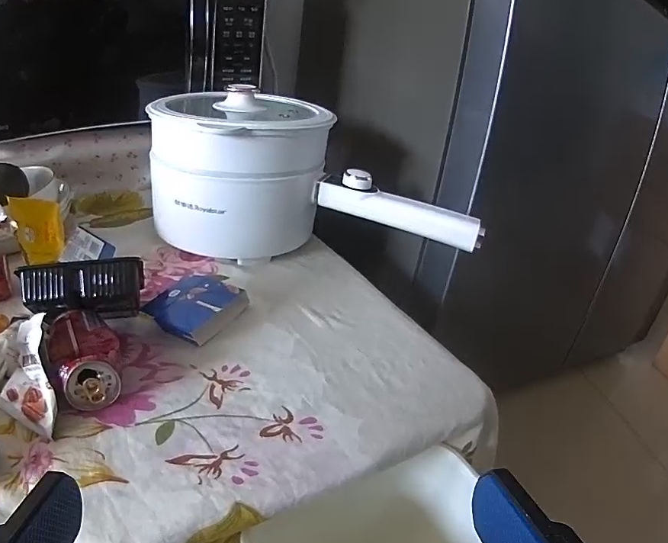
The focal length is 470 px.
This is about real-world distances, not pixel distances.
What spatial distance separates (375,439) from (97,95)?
1.957 ft

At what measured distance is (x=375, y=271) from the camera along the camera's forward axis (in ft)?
2.545

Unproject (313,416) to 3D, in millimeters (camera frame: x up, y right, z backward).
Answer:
(-117, -16, -367)

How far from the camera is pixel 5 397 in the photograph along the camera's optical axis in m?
0.312

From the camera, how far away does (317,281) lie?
555 millimetres

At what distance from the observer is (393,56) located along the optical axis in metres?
0.656

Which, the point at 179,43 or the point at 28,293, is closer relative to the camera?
the point at 28,293

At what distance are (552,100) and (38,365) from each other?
2.056ft

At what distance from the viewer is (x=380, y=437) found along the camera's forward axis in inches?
14.11

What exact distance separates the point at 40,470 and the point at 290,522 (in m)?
0.215

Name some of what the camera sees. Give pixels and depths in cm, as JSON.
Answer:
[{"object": "fridge", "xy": [605, 110], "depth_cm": 57.5}, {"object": "blue book", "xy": [200, 304], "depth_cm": 44.2}]

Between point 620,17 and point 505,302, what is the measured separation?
1.558ft

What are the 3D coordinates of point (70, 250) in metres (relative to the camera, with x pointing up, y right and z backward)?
(0.031, -0.283, -0.453)

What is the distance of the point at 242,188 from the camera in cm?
50.6

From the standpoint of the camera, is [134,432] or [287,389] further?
[287,389]

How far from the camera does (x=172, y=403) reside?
13.90 inches

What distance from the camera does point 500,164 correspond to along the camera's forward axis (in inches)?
21.31

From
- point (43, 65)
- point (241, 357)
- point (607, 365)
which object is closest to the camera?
point (241, 357)
